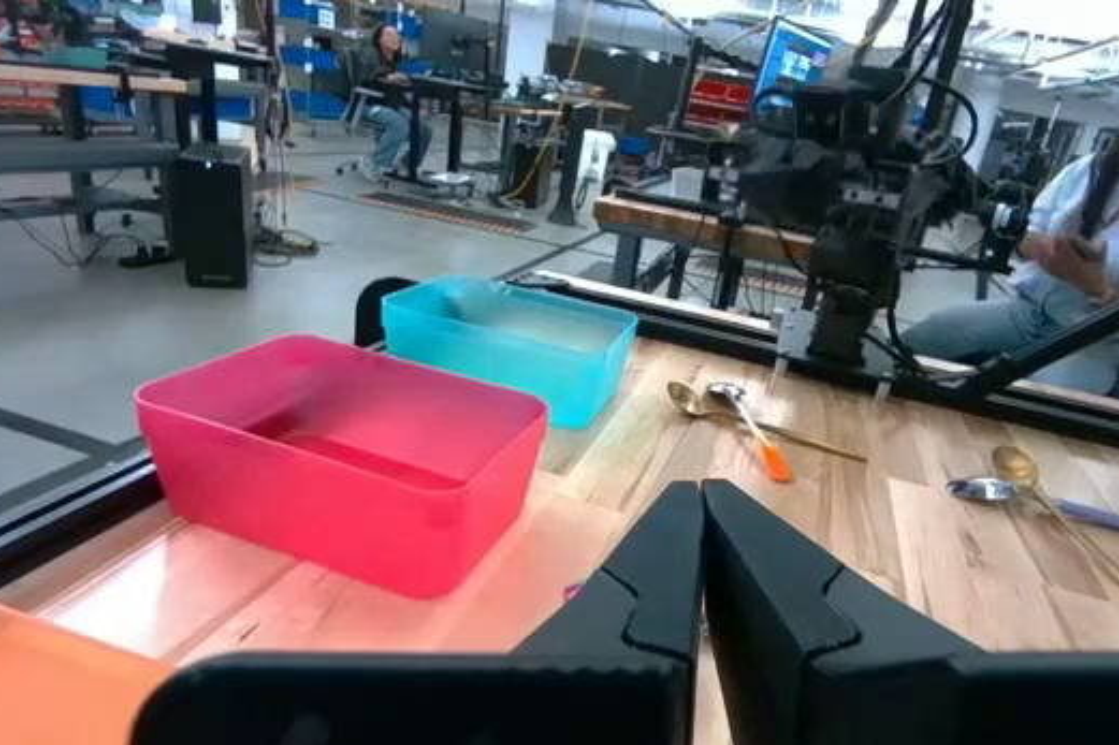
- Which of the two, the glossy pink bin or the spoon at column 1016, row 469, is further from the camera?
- The spoon
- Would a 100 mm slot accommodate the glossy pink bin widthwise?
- No
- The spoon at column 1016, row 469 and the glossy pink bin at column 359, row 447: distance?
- 509 mm
